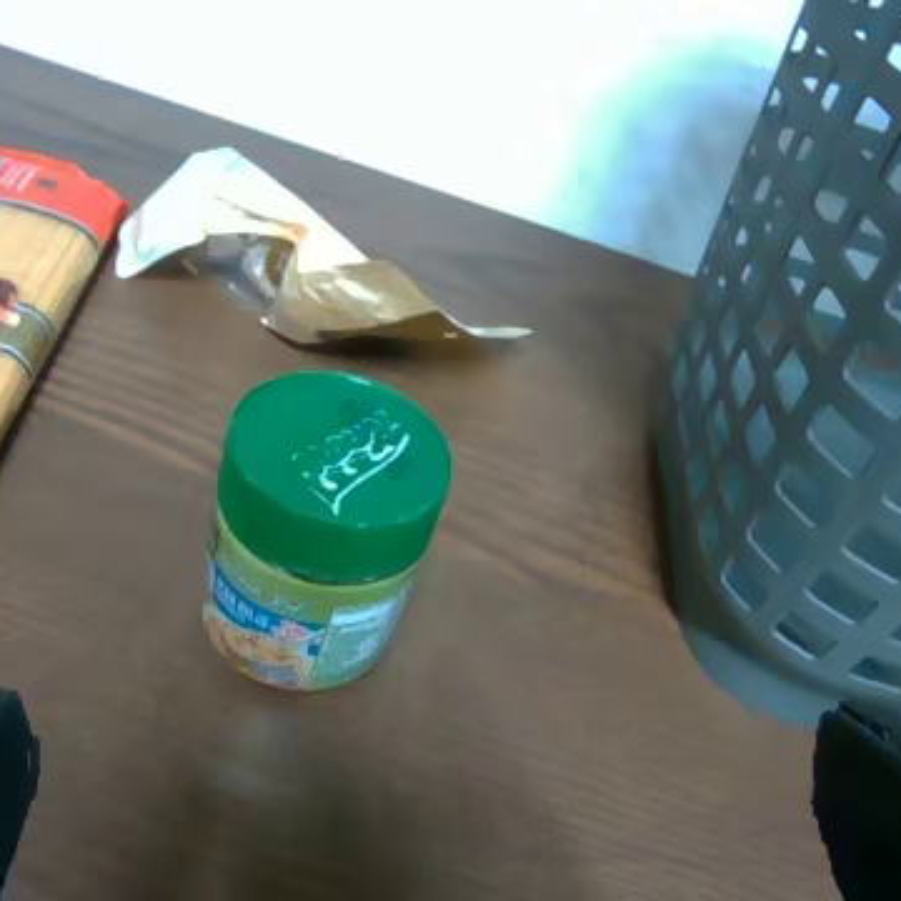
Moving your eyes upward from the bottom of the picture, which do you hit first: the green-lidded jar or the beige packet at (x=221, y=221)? the green-lidded jar
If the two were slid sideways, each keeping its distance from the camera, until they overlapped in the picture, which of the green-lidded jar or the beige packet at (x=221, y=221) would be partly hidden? the beige packet
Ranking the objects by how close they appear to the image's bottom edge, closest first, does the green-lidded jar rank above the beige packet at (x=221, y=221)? yes
